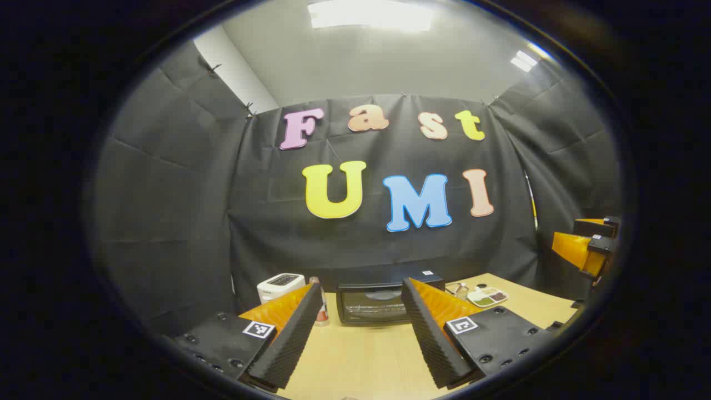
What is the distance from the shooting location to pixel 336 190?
2.954 feet

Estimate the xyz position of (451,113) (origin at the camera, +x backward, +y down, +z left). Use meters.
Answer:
(-0.985, -0.735, -0.692)

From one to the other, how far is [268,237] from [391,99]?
1311 millimetres

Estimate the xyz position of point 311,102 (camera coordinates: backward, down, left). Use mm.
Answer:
(-1147, -888, 340)

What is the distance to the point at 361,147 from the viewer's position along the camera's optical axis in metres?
0.963

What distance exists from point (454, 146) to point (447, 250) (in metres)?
0.692

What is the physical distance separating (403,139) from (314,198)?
636 millimetres

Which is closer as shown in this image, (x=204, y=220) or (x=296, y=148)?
(x=204, y=220)

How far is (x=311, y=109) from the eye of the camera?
1121 mm

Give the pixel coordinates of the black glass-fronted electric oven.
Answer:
(377,303)

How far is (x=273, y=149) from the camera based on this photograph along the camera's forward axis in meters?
1.003

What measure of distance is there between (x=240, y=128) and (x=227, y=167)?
0.421 m

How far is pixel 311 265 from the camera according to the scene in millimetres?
830

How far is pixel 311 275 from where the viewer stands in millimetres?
825

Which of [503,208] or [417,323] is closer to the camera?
[417,323]

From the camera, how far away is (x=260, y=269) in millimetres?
821

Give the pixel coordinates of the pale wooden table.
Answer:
(355, 355)

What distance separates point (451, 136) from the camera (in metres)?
0.934

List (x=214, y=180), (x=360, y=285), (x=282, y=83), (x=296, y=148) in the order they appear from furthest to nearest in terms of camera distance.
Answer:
(x=282, y=83)
(x=296, y=148)
(x=214, y=180)
(x=360, y=285)
